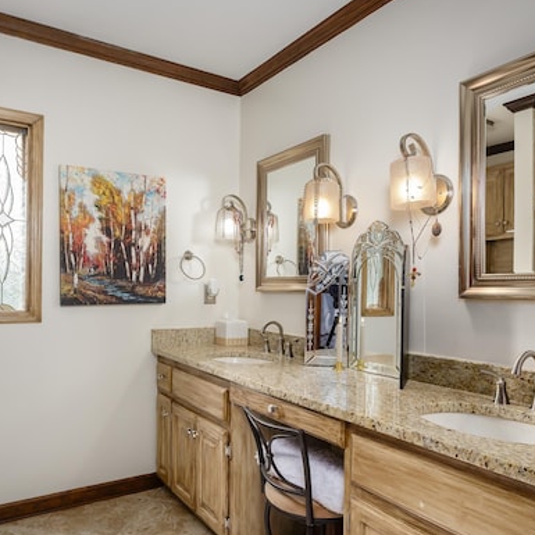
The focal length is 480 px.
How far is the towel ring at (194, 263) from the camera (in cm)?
321.1
